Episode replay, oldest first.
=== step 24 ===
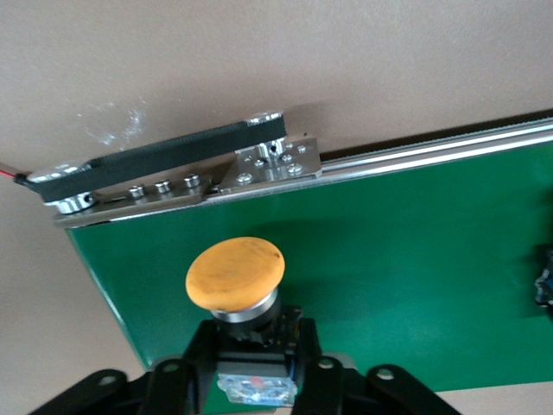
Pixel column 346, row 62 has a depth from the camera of 19.0 cm.
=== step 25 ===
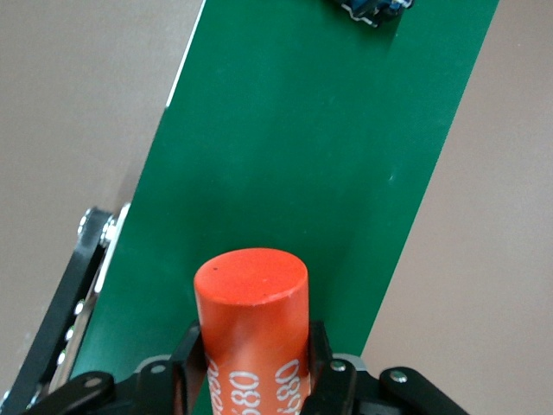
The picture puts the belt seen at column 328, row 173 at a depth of 17.8 cm.
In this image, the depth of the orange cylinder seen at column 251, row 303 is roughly 11.3 cm.
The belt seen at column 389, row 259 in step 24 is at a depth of 16.1 cm.
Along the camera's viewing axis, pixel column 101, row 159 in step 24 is 17.0 cm out.
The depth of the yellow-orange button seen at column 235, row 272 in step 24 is 12.6 cm.
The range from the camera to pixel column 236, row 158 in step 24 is 19.0 cm.
